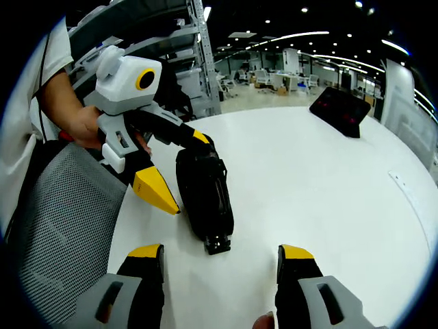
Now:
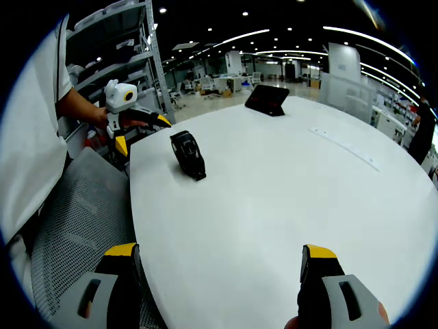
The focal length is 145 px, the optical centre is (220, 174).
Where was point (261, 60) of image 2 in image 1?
[319, 64]
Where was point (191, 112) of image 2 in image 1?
[243, 103]
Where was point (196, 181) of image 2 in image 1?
[209, 255]
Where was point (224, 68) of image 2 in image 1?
[280, 64]
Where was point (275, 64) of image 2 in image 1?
[332, 71]
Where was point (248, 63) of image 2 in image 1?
[306, 64]
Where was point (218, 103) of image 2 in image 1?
[272, 100]
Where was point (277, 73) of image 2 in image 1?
[333, 81]
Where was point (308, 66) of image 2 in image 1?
[364, 80]
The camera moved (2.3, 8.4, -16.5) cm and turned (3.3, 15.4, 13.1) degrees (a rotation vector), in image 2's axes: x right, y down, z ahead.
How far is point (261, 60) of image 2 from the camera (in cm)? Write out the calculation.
In image 1: (319, 64)
Lens distortion: too large to triangulate
Depth ~ 449.1 cm
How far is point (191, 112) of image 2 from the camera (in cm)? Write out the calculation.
In image 1: (243, 103)
Lens distortion: too large to triangulate
Depth ~ 294.9 cm
